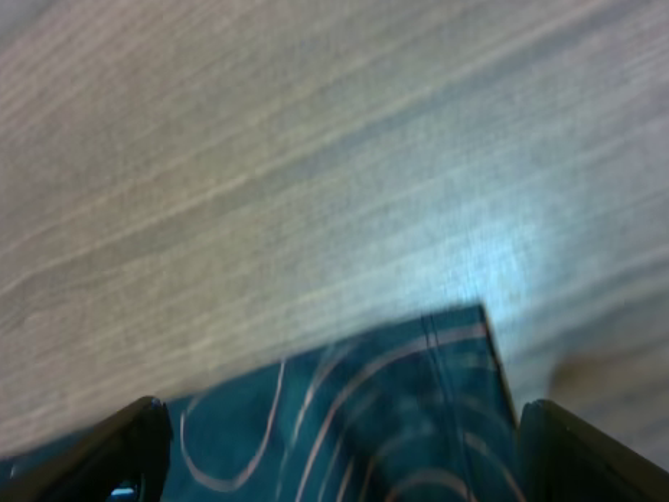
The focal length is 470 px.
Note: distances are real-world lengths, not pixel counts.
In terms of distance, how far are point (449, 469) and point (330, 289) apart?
0.074 meters

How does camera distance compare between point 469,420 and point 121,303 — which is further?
point 121,303

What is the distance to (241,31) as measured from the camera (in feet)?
0.703

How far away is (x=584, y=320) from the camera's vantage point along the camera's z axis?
144mm

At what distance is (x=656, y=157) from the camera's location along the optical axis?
0.143 metres

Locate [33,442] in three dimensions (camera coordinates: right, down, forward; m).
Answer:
(-0.146, 0.093, 0.227)

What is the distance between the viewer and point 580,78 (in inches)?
6.11

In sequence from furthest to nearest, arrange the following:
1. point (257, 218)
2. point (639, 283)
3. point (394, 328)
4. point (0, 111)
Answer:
1. point (0, 111)
2. point (257, 218)
3. point (394, 328)
4. point (639, 283)

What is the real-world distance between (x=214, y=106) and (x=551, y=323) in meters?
0.167

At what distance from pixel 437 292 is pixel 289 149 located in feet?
0.279

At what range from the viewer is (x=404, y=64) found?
7.12 inches

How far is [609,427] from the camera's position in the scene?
0.138 m

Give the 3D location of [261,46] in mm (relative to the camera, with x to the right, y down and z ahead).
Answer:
(-32, -91, 208)

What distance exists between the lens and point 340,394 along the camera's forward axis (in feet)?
0.562

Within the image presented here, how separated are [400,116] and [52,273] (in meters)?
0.189

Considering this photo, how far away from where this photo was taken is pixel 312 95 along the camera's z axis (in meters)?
0.195

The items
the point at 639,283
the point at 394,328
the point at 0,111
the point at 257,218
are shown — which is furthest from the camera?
the point at 0,111

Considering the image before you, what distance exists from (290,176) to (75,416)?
0.498 ft

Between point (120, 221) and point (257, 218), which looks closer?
point (257, 218)

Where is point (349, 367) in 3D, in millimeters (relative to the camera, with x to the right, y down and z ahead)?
(6, 43, 172)

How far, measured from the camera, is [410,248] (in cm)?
17.0

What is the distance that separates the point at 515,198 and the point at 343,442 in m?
0.105

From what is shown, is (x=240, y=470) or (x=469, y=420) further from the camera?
(x=240, y=470)
